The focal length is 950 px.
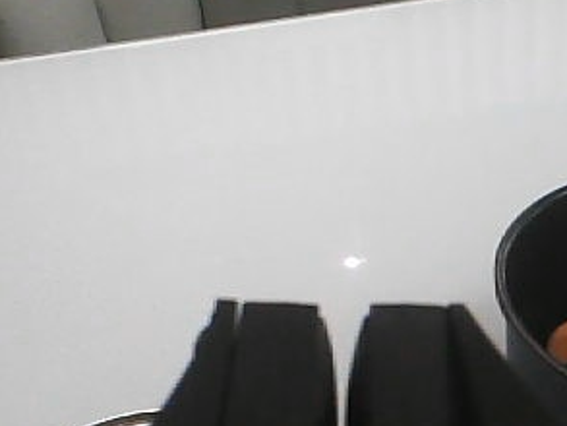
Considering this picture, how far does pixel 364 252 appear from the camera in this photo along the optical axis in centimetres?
55.8

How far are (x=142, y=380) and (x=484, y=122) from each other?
0.32 meters

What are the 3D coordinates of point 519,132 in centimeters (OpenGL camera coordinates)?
(16.6, 5.6, -65.9)

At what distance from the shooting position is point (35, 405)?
1.588 ft

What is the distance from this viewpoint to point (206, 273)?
56.1 centimetres

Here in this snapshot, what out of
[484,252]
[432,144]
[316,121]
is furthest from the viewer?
[316,121]

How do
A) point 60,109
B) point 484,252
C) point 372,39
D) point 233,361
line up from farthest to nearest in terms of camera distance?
point 372,39 > point 60,109 > point 484,252 > point 233,361

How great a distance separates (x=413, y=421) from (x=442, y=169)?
0.55 meters

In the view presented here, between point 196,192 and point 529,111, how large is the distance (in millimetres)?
250

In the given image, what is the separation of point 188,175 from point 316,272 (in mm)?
155

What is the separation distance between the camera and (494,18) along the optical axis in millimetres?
836

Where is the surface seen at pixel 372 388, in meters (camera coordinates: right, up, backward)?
(0.009, -0.018, -0.097)

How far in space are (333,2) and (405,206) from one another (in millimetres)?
577

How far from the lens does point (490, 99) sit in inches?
27.79

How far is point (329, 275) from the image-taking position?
1.786ft

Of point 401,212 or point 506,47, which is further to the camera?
point 506,47

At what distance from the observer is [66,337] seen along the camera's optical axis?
0.53 metres

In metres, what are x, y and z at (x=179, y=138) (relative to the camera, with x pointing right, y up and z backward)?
(-0.077, 0.056, -0.708)

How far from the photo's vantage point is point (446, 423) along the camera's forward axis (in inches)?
3.63

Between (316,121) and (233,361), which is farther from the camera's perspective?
(316,121)

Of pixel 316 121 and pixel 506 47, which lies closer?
pixel 316 121

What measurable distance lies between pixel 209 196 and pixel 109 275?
9.6cm

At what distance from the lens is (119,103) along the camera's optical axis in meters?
0.77
